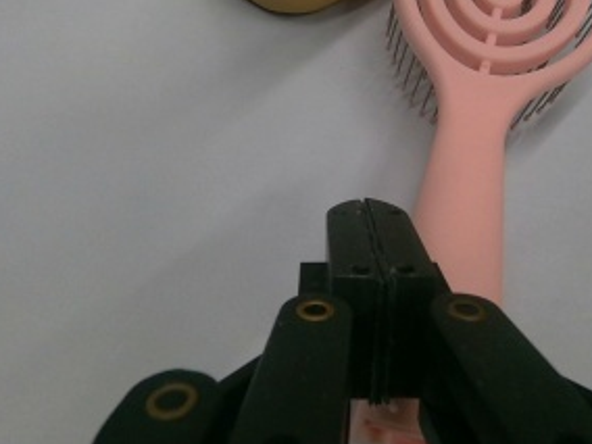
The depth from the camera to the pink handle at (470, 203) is eleven centimetres.
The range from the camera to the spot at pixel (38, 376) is twelve centimetres.
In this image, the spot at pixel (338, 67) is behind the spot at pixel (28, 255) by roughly three centimetres.
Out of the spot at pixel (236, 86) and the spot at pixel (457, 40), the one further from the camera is the spot at pixel (236, 86).
